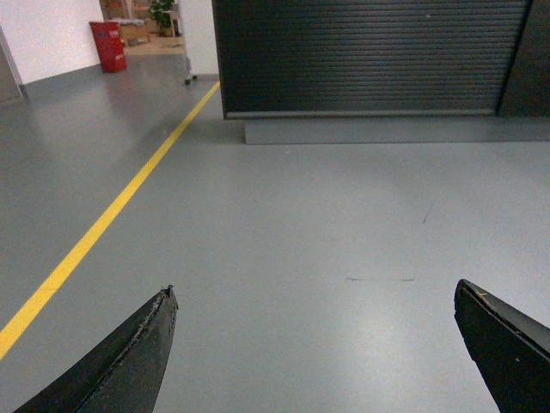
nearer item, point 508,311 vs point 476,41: point 508,311
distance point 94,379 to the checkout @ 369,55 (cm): 167.0
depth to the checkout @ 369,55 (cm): 151.2
